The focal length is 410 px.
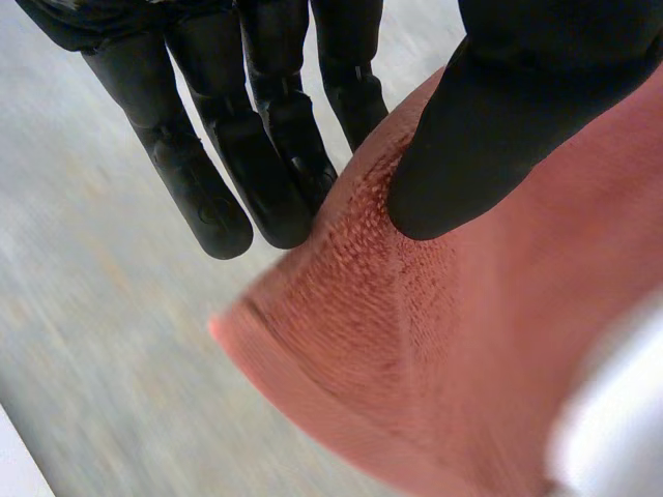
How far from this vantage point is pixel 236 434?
573 millimetres

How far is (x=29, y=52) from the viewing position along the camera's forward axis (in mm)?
690

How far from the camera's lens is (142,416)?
576mm

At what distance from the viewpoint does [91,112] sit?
0.67 meters

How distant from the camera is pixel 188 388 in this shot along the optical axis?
586mm

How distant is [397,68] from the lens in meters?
0.72

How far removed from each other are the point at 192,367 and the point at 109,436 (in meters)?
0.15

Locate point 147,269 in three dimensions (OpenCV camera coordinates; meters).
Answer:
(-0.284, 0.027, 0.624)

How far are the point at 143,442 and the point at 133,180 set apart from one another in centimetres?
39.7

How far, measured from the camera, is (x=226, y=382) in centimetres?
58.9

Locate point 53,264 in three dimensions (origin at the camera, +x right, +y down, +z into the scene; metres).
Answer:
(-0.430, 0.019, 0.621)

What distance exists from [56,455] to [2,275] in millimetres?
279

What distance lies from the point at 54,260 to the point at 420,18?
74.9cm

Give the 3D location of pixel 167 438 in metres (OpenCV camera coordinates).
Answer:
(-0.233, 0.264, 0.570)

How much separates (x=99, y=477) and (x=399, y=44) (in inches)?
32.92

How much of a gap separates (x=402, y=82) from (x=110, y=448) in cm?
73.6

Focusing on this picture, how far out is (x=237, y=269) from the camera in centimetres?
62.7

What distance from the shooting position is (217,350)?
23.59 inches
